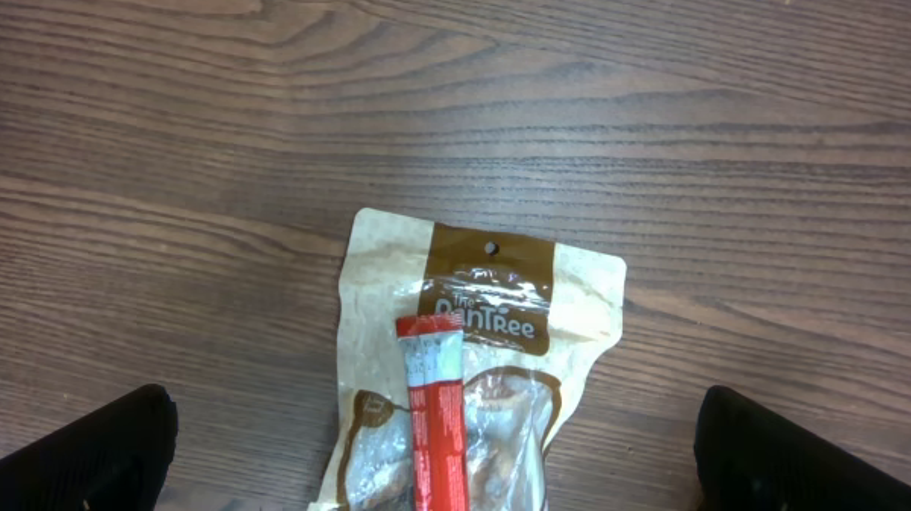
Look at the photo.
Prompt: Left or right of the gripper: the snack bag at <530, 290>?
a: right
b: left
Response: a

Prompt: What distance is the snack bag at <530, 290> from the camera at?
a: 396 millimetres
b: 264 millimetres
c: 893 millimetres
d: 595 millimetres
Response: b

